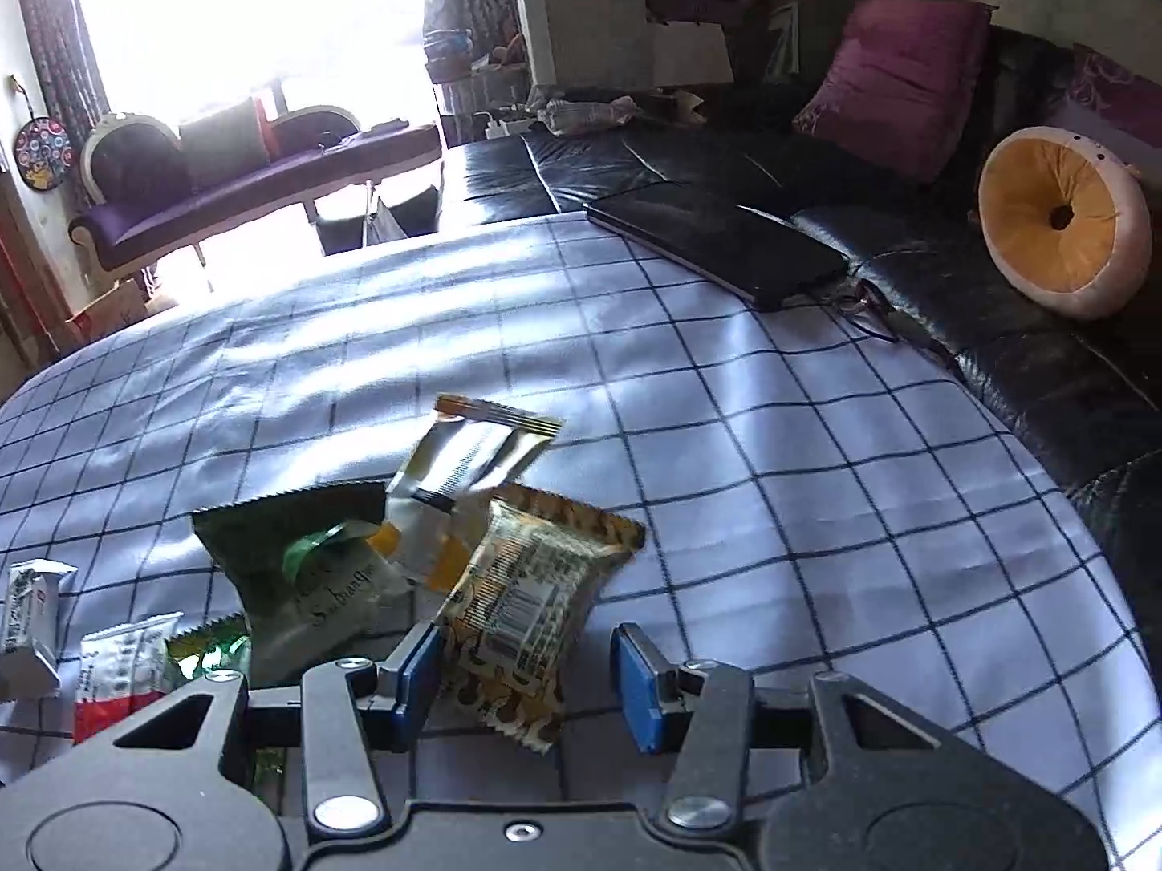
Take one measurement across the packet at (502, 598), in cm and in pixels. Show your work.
Real size: about 3.1 cm
Opposite edges: (460, 579), (578, 632)
Size in the image = sqrt((578 - 460)^2 + (632 - 579)^2) = 129 px
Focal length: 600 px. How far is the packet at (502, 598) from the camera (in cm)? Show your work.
Depth = focal length * real size / size in the image = 600 * 3.1 / 129 = 14.4 cm
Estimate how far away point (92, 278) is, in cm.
204.4
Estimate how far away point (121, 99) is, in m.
1.949
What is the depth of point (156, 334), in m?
0.362
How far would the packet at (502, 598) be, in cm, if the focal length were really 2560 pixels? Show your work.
Depth = focal length * real size / size in the image = 2560 * 3.1 / 129 = 61.5 cm
